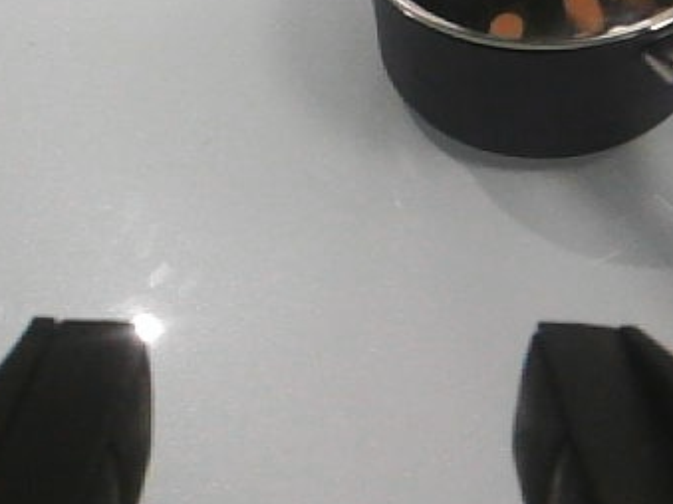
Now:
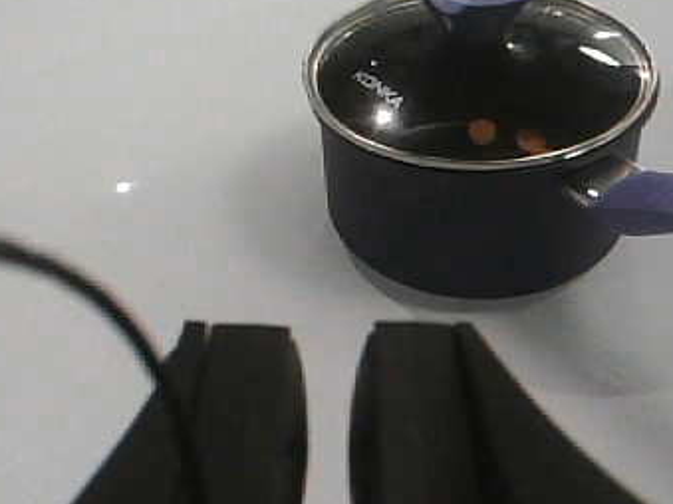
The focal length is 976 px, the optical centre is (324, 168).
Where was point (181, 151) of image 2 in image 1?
out of view
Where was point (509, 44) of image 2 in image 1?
out of view
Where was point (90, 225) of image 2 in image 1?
[127, 68]
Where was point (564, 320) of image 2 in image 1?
[636, 178]
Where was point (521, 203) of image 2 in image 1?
[595, 77]
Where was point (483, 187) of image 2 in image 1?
[554, 65]
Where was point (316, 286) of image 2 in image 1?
[370, 141]
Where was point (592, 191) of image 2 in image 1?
out of view
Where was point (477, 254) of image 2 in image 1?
[544, 121]
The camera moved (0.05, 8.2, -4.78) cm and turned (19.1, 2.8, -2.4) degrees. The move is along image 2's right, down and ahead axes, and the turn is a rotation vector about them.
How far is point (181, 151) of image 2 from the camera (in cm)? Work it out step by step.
In image 1: out of view, so can't triangulate
Estimated depth ≈ 60.0 cm
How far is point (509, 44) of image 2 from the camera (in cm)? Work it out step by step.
In image 1: out of view, so can't triangulate
Estimated depth ≈ 46.7 cm
